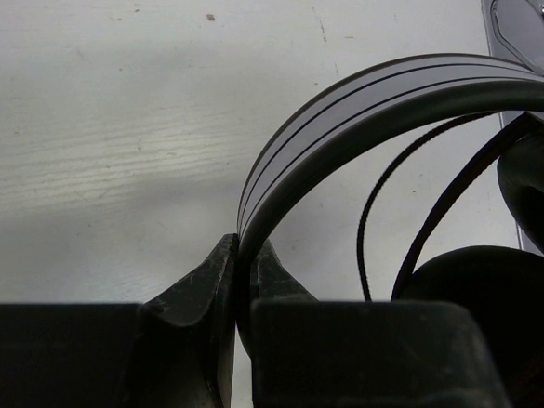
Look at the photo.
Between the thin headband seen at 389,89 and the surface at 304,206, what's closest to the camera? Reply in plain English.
It looks like the thin headband seen at 389,89 is nearer.
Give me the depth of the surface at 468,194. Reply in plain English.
That's 45.1 cm.
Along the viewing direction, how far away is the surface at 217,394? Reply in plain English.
Approximately 7.4 cm.
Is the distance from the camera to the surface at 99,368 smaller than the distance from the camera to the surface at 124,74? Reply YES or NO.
YES
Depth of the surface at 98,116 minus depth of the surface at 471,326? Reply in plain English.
Approximately 20.6 cm.
